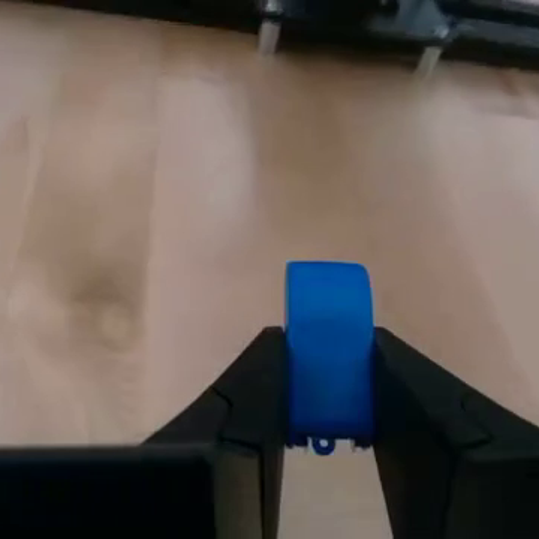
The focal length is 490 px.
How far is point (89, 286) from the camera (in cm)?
16.9
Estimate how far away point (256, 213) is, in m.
0.21
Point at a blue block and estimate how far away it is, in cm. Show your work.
Position in the image: (327, 285)
Edges: (330, 262), (330, 451)
Span in pixels = 451 − 262 = 189 px
Actual span ≈ 3.7 cm
Distance = focal length × actual span ÷ span in pixels = 490 × 3.7 ÷ 189 = 9.6 cm
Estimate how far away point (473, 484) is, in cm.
5.7
